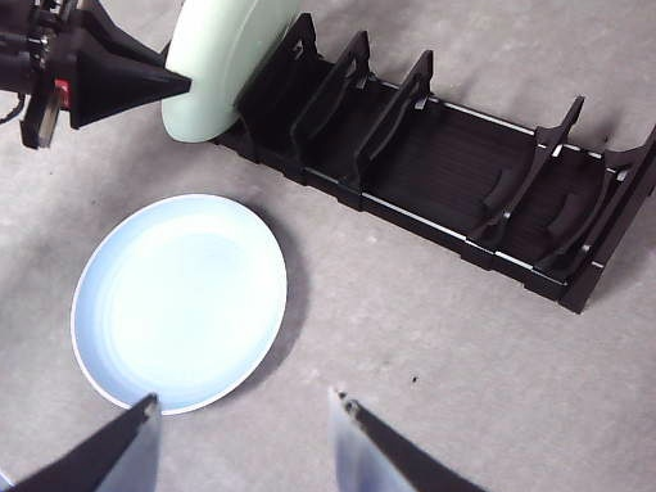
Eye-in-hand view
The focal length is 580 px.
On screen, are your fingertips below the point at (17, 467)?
no

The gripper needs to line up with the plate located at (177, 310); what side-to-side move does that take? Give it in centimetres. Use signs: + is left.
6.8

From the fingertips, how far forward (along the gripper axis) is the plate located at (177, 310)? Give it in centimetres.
35.9

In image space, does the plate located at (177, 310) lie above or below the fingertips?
above

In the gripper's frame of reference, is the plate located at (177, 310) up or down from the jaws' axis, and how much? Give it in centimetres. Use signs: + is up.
-12.5

